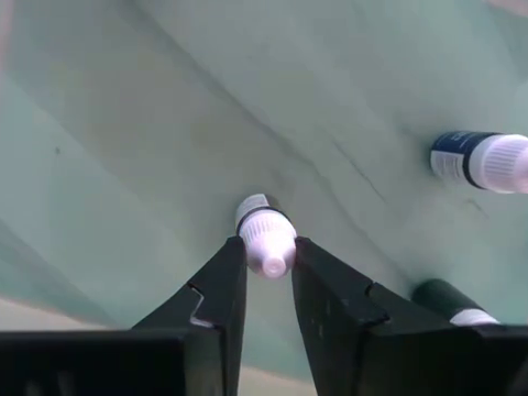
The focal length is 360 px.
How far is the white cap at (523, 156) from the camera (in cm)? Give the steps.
True size ≈ 1.6 cm
Edges: (522, 191), (525, 136)
Size in pixels = √((525 − 522)² + (191 − 136)²) = 55 px
Depth = focal length × true size ÷ size in pixels = 360 × 1.6 ÷ 55 = 10.5 cm
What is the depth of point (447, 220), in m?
0.145
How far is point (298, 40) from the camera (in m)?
0.130
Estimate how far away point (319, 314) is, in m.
0.083
